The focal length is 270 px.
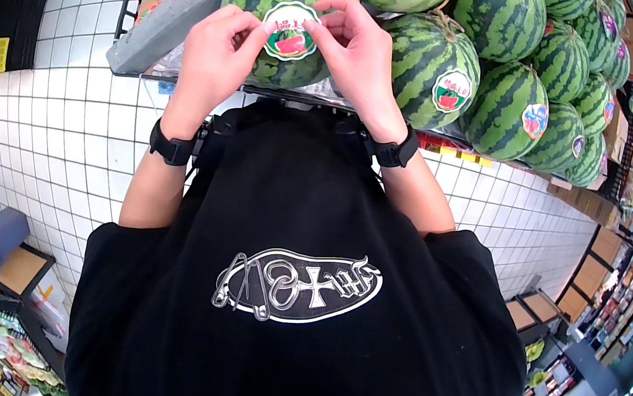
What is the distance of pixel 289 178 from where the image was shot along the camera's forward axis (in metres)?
0.307

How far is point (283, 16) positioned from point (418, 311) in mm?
308

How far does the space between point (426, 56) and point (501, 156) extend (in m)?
0.287

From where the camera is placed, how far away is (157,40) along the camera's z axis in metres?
0.320

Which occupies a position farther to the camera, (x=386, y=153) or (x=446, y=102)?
(x=446, y=102)

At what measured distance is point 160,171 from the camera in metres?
0.260

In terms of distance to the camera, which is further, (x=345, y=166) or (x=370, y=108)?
(x=345, y=166)

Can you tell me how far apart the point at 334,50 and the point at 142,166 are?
0.823ft

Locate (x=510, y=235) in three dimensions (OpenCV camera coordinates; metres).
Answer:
(1.836, 0.399, 2.034)

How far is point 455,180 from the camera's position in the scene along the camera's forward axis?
1665 mm

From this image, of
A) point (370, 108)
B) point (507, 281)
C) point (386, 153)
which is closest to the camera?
point (370, 108)

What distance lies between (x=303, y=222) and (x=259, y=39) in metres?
0.189

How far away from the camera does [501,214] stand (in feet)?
6.250

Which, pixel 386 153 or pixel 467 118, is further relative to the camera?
pixel 467 118

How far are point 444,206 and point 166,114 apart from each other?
36.5cm

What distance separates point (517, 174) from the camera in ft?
5.836

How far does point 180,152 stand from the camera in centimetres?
25.4

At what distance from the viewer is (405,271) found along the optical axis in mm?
223

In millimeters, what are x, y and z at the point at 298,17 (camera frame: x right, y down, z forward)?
(-17, -191, 239)

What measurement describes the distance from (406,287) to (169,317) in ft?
0.618

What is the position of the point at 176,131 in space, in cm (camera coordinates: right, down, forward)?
(-14.1, -6.5, 23.8)

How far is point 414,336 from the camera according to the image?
0.562 ft

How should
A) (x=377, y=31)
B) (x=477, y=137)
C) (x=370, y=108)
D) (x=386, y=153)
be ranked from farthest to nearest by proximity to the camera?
(x=477, y=137) → (x=386, y=153) → (x=370, y=108) → (x=377, y=31)
